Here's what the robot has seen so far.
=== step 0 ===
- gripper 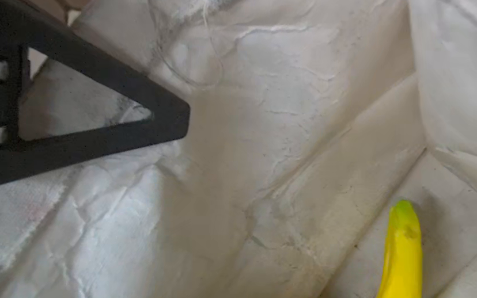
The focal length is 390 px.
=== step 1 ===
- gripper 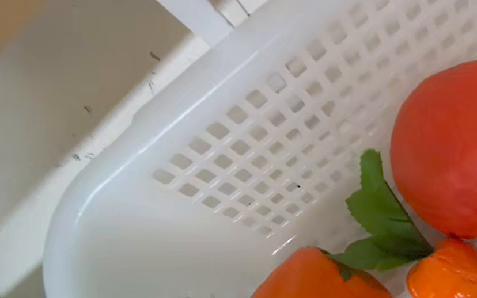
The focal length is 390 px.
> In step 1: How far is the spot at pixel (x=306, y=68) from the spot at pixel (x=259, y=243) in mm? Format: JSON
{"result_mm": 107}
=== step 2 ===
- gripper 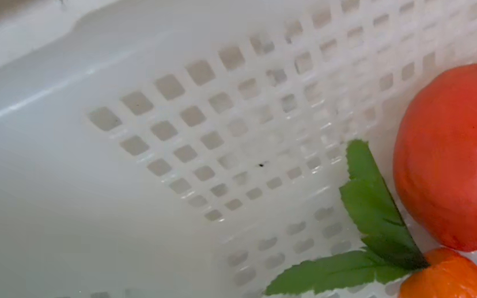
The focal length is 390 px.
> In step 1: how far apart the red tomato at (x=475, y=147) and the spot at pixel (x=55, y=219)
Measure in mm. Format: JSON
{"result_mm": 170}
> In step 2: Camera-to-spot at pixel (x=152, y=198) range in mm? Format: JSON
{"result_mm": 167}
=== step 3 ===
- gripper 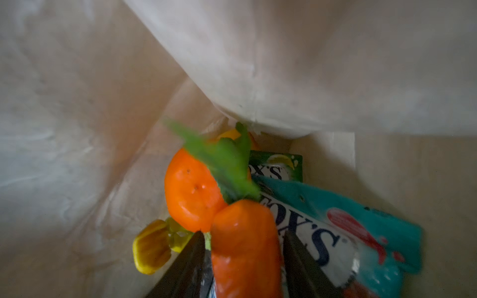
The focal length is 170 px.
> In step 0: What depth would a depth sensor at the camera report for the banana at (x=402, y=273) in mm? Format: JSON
{"result_mm": 272}
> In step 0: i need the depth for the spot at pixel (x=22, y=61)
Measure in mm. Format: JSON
{"result_mm": 181}
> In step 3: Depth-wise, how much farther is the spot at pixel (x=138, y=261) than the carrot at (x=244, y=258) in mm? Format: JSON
{"result_mm": 46}
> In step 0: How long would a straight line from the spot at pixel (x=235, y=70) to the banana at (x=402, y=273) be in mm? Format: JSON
{"result_mm": 187}
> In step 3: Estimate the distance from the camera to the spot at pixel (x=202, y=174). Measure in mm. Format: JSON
{"result_mm": 116}
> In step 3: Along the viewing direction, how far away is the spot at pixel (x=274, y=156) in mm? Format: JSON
{"result_mm": 181}
